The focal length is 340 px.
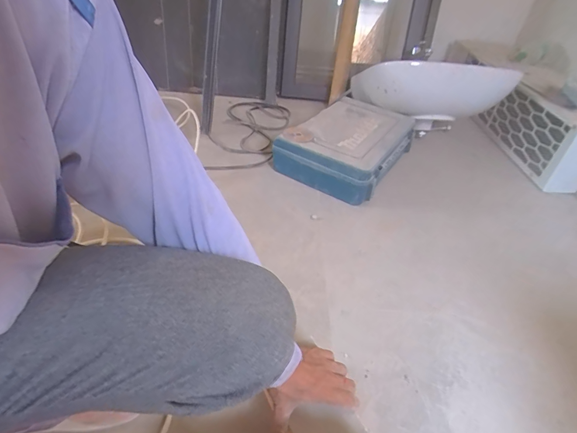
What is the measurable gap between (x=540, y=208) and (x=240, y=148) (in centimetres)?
92.2

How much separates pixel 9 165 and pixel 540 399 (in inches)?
30.84

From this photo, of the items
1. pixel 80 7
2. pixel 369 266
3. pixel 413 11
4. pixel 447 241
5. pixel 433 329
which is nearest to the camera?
pixel 80 7

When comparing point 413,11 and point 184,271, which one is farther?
point 413,11

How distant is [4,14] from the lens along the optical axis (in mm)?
166

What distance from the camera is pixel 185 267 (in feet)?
0.99

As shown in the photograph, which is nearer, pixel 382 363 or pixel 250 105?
pixel 382 363

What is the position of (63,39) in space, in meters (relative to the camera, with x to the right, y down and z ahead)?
(-0.125, -0.098, 0.189)

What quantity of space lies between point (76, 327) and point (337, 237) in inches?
25.37

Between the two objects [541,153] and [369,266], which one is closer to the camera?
[369,266]

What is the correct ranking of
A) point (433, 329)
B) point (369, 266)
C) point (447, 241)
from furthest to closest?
point (447, 241), point (369, 266), point (433, 329)

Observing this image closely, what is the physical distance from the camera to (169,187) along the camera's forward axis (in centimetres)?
30.2

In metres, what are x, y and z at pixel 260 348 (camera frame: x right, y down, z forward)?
(-0.022, 0.106, 0.272)

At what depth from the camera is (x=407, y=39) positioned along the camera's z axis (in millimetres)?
1187

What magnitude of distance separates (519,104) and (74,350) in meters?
1.50

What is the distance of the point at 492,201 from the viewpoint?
3.402ft

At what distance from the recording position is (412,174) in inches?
43.94

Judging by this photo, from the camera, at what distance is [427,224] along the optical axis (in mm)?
936

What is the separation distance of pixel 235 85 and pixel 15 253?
48.67 inches

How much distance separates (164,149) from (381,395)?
0.52 metres

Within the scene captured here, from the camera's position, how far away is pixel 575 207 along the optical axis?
1036mm

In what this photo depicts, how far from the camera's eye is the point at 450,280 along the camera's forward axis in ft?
2.51

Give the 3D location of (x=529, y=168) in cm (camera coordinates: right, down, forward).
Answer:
(84.4, -17.0, 119.7)
